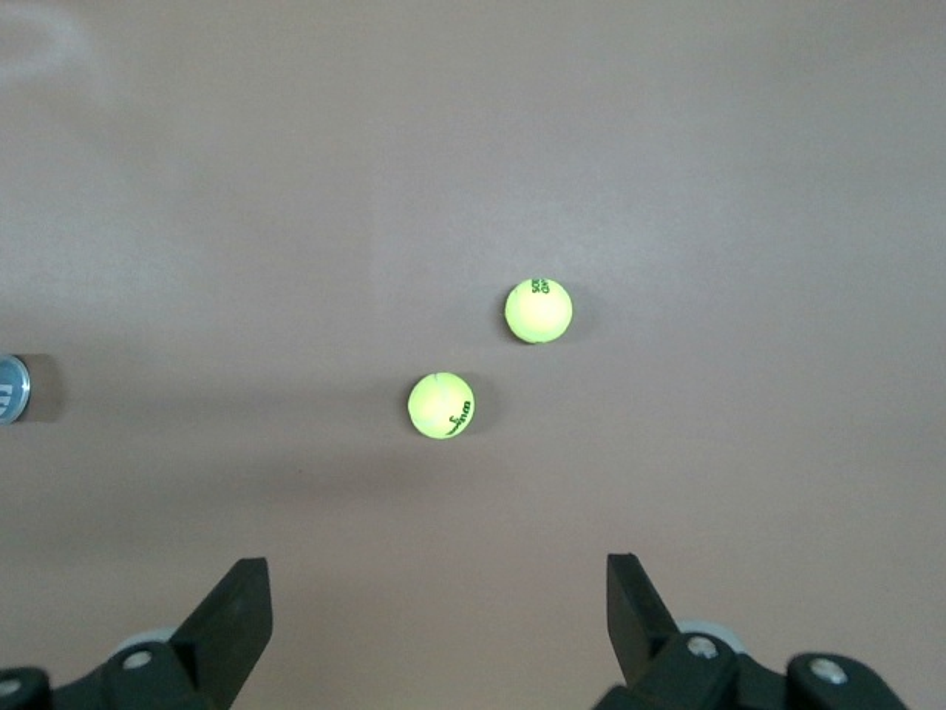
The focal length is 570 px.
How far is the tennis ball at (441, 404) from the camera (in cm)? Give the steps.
Actual span ≈ 6.6 cm
Opposite edges: (441, 373), (441, 438)
Span in the image = 438 - 373 = 65 px
Depth = focal length · actual span / span in the image = 570 · 6.6 / 65 = 57.9 cm
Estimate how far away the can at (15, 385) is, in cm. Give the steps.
Actual span ≈ 6.8 cm
Opposite edges: (15, 357), (15, 420)
Span in the image = 420 - 357 = 63 px
Depth = focal length · actual span / span in the image = 570 · 6.8 / 63 = 61.5 cm
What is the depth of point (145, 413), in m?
0.630
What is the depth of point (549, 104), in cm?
60.0
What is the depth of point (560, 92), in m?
0.599
